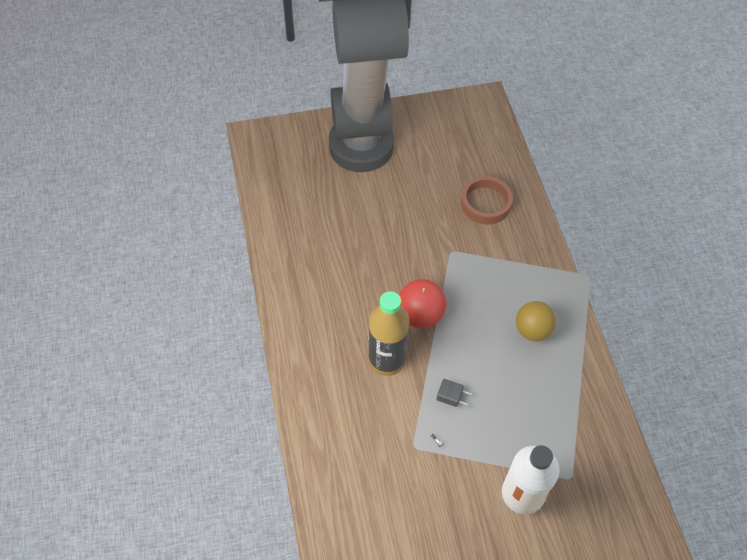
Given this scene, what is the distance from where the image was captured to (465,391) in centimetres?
138.5

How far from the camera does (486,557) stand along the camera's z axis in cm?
126.2

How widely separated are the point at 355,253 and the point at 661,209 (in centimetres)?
128.2

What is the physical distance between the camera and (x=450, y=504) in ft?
4.27

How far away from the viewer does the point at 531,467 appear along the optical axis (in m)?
1.19

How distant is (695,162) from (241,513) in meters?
1.64

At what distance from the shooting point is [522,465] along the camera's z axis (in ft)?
3.94

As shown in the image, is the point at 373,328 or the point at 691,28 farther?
the point at 691,28

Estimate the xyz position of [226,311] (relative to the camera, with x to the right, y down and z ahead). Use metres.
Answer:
(-0.387, 0.083, 2.290)

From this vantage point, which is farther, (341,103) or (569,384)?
(341,103)

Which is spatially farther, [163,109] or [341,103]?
[163,109]

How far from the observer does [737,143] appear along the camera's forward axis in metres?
2.62

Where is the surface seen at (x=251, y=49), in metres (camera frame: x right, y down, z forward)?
(-0.393, -0.742, 2.799)

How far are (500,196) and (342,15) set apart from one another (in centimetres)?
51.2

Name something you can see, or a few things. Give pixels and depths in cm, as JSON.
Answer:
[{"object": "bottle", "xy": [530, 479], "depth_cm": 119.6}, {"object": "plug", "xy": [451, 393], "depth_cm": 137.3}]

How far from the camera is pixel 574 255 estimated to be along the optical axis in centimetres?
239.6

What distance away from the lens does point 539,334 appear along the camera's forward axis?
1403 millimetres

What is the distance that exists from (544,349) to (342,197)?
460 mm
